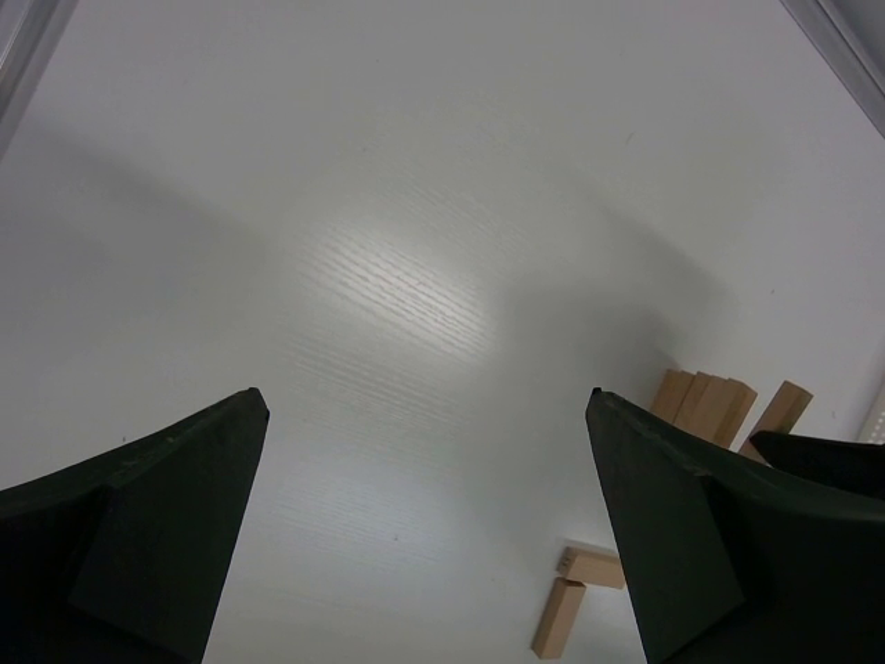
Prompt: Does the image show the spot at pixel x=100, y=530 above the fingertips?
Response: no

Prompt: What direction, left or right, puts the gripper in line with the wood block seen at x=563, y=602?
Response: right

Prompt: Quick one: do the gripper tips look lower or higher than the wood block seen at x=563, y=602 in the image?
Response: higher

